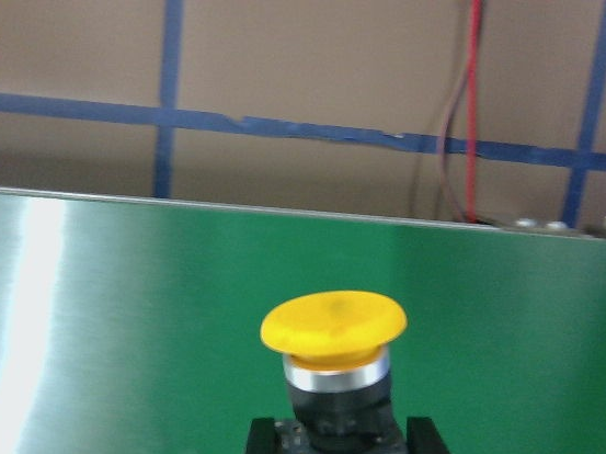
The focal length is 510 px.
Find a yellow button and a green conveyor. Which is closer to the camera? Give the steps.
Yellow button: pixel (335, 329), depth ≈ 14.3 cm
Green conveyor: pixel (114, 372), depth ≈ 24.1 cm
Compare the depths: 14.3 < 24.1
Closer: yellow button
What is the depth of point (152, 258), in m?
0.231
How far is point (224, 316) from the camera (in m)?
0.238
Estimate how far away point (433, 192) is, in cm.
29.5
